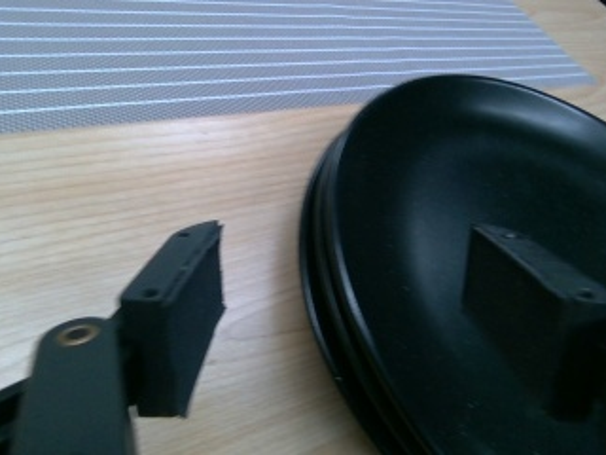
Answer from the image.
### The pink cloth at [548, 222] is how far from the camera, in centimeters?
not in frame

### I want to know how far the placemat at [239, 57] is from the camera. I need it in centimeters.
24.4 centimeters

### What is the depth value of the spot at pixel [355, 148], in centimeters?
16.6 centimeters

